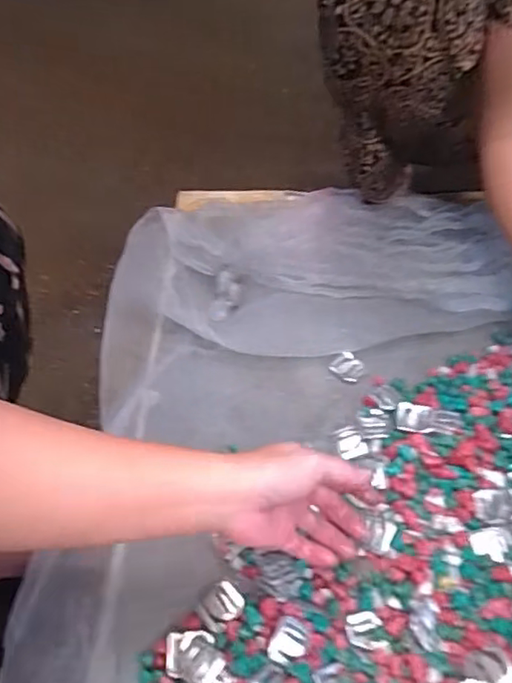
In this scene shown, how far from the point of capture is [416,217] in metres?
0.69

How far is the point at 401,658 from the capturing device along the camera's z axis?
18.63 inches

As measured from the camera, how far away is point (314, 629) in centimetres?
48.7

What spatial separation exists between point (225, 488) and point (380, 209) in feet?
1.38

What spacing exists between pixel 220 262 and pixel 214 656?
0.41m

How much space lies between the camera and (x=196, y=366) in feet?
2.15

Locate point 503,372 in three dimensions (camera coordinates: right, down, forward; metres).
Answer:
(0.266, 0.033, 0.630)

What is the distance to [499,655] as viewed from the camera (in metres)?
0.45

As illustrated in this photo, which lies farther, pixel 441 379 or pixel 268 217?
pixel 268 217

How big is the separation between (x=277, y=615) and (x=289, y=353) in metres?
0.27

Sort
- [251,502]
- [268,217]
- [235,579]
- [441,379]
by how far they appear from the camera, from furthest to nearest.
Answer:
[268,217], [441,379], [235,579], [251,502]

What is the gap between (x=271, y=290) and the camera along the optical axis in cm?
68.1

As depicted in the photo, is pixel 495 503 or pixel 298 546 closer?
pixel 298 546

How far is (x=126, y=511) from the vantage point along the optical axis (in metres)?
0.37

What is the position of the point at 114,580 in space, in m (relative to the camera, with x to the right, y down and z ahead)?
(-0.127, 0.215, 0.538)

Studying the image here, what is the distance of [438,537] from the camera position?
52.5 cm

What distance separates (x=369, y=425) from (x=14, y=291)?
0.37m

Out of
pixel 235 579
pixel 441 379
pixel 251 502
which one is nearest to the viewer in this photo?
pixel 251 502

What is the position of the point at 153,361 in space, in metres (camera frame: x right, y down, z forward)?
(-0.119, 0.023, 0.676)

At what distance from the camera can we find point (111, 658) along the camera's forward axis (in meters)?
0.50

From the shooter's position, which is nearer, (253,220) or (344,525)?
(344,525)

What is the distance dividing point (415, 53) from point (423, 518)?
0.40 meters

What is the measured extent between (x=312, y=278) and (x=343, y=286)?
0.122ft
